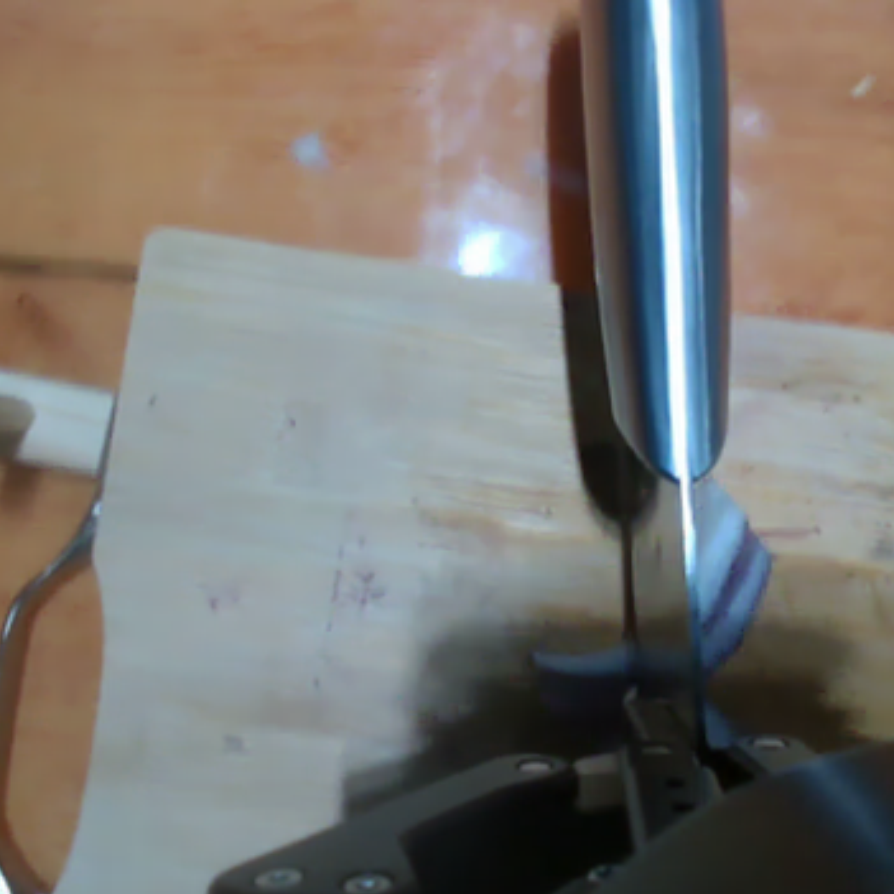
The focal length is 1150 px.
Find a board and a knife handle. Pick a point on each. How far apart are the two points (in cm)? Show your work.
Board: at (360, 536), depth ≈ 26.4 cm
Knife handle: at (653, 39), depth ≈ 17.2 cm
Offset across the image ≈ 9.6 cm
Depth offset = 26.4 - 17.2 = 9.2 cm
Distance = √(offset across the image² + depth offset²) = √(9.6² + 9.2²) = 13.3 cm
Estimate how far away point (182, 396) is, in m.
0.265
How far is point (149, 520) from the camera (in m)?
0.265
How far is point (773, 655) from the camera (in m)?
0.261
